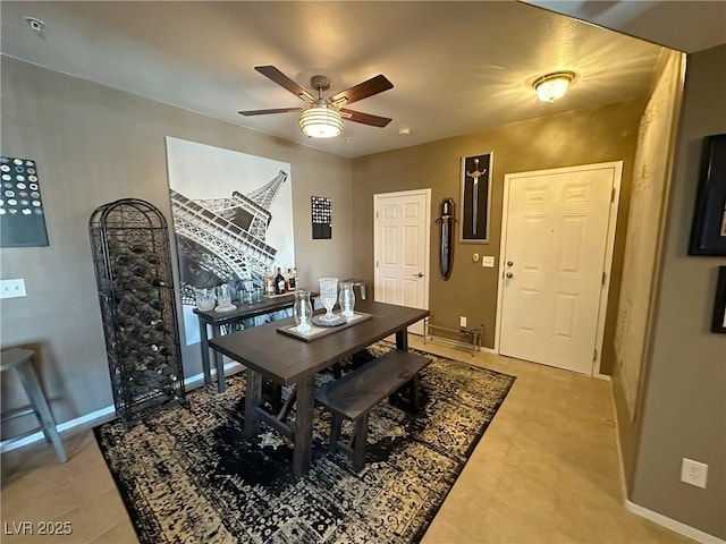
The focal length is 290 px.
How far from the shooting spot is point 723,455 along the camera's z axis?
1.30 meters

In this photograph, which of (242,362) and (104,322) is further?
(104,322)

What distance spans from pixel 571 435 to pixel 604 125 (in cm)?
264

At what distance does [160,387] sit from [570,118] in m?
4.40

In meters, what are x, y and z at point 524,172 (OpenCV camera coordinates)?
(1.70, -1.04, 3.05)

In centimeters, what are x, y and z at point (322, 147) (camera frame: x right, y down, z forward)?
(-54, -165, 387)

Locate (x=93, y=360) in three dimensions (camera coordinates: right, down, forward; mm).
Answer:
(-2113, 698, 2283)

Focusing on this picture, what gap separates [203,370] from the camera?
108 inches

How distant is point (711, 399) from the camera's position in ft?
4.26

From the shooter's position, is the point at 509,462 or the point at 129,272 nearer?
the point at 509,462

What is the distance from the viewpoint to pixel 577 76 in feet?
6.92

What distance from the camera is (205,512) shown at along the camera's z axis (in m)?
1.51

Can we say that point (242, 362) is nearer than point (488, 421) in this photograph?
Yes

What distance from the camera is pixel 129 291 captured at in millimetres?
2281

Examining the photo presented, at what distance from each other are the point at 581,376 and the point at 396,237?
2.59m

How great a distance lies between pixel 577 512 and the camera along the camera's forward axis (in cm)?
152

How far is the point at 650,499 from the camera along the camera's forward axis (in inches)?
58.3

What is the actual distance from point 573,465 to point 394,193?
10.9 feet

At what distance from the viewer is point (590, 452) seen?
1929 mm

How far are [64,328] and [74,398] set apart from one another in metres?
0.55

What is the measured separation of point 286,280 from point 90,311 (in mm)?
1699
